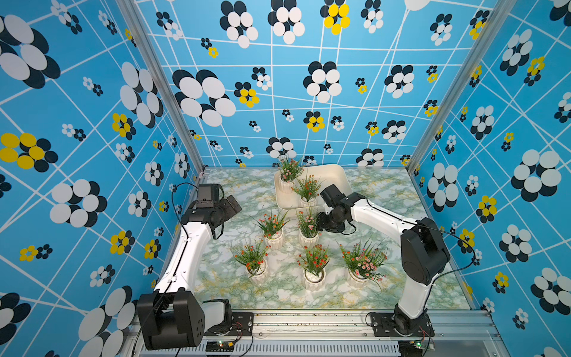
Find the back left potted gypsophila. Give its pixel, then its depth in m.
(289, 170), 1.021 m
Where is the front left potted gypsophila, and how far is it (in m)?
(255, 257), 0.787 m
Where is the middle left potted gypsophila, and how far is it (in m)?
(272, 225), 0.851 m
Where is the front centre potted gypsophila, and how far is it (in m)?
(313, 261), 0.737 m
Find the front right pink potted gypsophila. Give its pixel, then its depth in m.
(364, 263), 0.735 m
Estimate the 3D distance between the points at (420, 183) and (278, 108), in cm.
84.5
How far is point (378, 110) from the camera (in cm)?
100.4
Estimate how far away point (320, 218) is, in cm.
82.5
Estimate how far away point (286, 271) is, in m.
0.874
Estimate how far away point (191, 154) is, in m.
1.173
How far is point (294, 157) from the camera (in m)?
1.222
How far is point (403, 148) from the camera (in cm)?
117.1
